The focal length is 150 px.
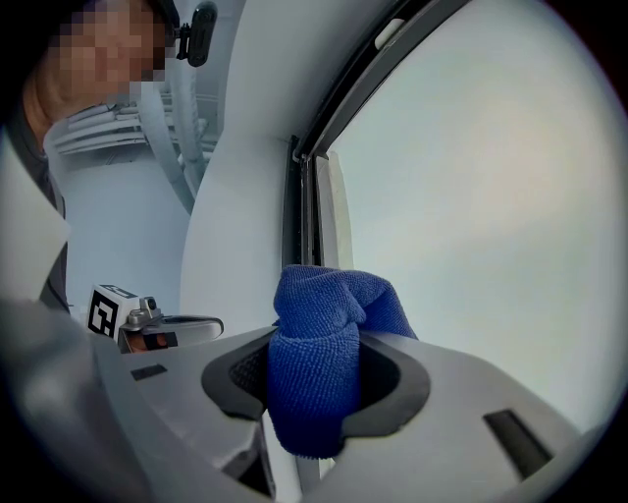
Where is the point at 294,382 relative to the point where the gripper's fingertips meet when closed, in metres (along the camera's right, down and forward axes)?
(-0.004, 0.019, -0.041)

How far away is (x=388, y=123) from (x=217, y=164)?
0.47 metres

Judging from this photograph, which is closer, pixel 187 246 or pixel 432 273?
pixel 432 273

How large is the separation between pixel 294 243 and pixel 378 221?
21.0 centimetres

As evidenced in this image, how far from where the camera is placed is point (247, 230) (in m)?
0.38

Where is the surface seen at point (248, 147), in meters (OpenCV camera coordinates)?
(-0.230, -0.357, 0.428)

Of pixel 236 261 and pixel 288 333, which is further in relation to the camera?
pixel 236 261

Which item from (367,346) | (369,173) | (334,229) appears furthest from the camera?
(334,229)

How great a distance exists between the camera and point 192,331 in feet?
0.45

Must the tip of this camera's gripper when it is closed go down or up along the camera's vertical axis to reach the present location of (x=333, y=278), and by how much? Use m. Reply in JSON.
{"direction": "up", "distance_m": 0.035}

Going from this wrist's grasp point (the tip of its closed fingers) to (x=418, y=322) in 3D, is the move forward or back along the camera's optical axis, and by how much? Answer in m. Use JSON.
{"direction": "forward", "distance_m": 0.084}

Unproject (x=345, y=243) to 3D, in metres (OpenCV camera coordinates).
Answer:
(0.074, -0.019, 0.352)

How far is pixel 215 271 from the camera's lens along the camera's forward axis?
0.32m

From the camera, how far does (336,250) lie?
376 mm

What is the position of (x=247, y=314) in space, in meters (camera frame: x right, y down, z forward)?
(-0.166, 0.157, 0.330)

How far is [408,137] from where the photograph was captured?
19.9 cm

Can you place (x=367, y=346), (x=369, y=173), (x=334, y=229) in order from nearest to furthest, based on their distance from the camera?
(x=367, y=346) < (x=369, y=173) < (x=334, y=229)

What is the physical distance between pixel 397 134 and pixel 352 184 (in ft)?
0.49

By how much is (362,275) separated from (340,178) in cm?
36.1

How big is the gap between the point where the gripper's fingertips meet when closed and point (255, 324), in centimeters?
29.7

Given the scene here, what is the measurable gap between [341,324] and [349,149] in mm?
416

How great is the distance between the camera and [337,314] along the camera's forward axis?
8.4cm

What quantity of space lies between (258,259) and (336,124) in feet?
1.47

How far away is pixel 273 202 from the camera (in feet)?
1.40

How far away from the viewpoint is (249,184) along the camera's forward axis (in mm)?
406

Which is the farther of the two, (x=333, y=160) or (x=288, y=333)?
(x=333, y=160)

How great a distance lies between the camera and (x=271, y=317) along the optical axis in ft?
1.16
